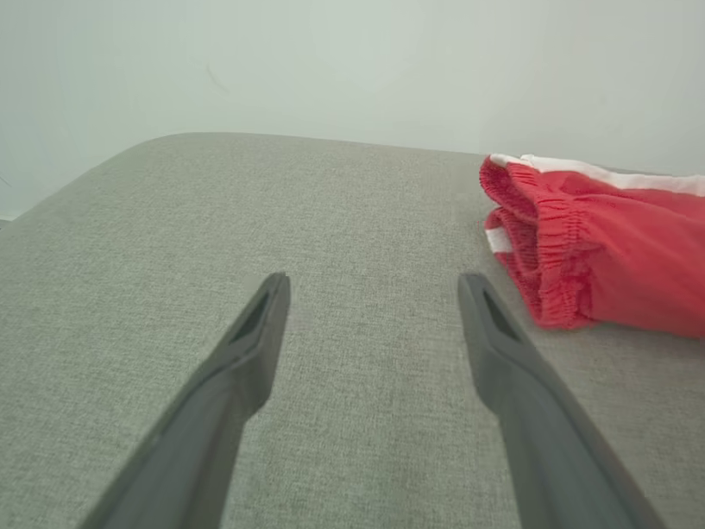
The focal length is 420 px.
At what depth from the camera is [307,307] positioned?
24.2 cm

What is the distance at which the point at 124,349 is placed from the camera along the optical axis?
22.1 cm

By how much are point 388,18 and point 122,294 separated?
0.501 meters

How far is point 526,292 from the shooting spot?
230 mm

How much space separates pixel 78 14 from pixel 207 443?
2.514 ft

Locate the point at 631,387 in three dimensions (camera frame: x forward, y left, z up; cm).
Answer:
(19.9, -14.1, -6.2)

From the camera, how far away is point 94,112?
68.5 cm

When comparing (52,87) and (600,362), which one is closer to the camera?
(600,362)

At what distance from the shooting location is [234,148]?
441mm

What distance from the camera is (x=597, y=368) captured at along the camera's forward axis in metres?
0.208

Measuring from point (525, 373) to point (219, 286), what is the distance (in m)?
0.212

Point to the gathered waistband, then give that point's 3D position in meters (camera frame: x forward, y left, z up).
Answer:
[550, 238], at (0.203, -0.099, 0.013)

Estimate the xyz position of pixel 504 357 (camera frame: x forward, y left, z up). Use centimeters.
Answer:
(8.0, -3.0, -1.8)

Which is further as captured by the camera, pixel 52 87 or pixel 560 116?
pixel 52 87

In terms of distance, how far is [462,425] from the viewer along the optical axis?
0.187 m

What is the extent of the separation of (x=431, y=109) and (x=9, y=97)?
2.282ft

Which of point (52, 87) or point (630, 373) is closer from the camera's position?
point (630, 373)

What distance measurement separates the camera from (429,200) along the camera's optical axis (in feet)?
1.110
